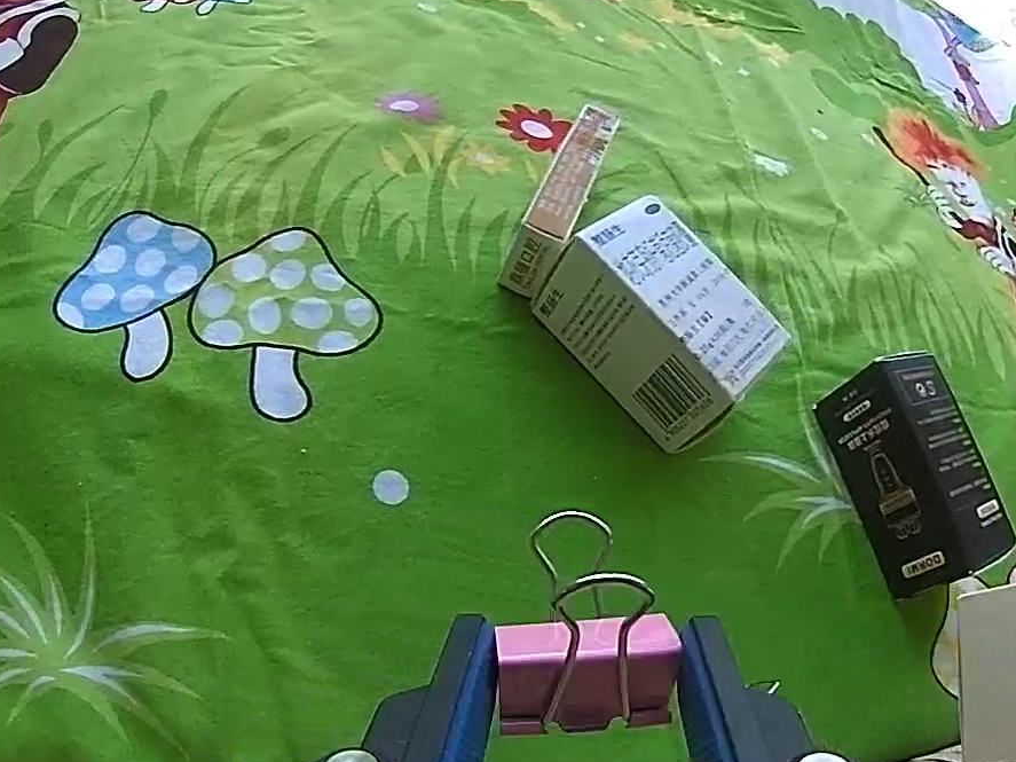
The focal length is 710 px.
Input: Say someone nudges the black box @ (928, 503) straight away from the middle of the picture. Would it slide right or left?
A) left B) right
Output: B
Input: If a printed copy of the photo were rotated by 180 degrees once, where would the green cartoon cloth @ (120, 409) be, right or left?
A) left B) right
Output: B
